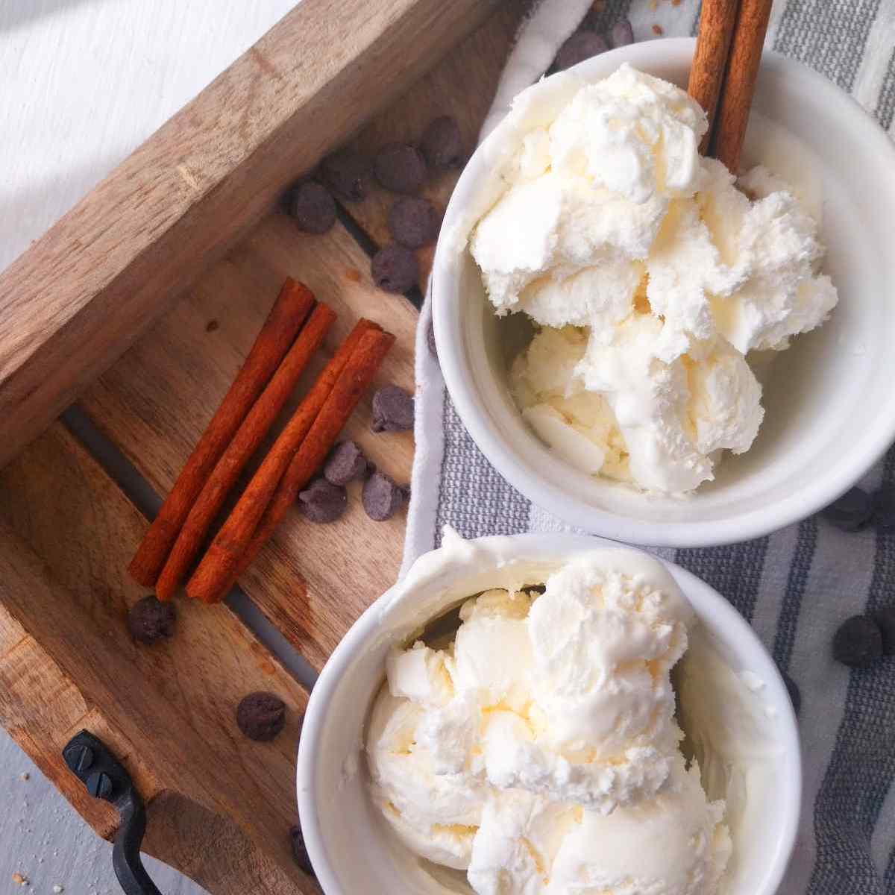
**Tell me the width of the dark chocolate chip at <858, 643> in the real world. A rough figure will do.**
Around 0.01 m across.

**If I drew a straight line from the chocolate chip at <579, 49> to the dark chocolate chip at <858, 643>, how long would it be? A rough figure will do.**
0.15 m

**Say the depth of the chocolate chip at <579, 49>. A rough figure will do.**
Looks like 0.34 m.

